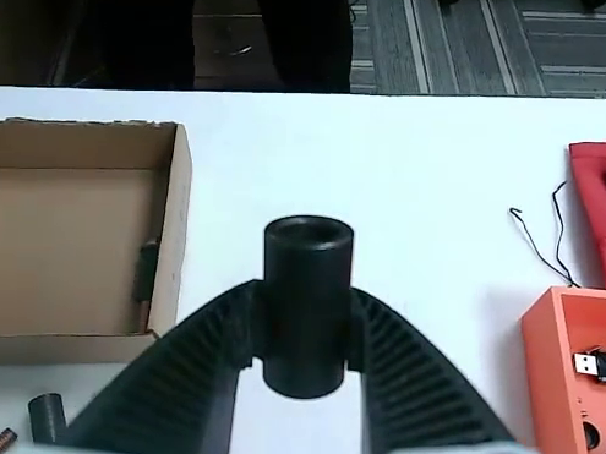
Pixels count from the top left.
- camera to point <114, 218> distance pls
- 0.395 m.
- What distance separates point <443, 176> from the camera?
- 0.418 m.
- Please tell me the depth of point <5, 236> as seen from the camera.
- 0.387 m.
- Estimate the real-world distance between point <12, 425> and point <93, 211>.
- 0.146 m.
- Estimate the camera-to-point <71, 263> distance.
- 0.377 m.
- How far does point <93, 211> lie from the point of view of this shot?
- 0.397 m.
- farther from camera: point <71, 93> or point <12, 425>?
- Point <71, 93>.
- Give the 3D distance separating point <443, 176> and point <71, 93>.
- 0.306 m.
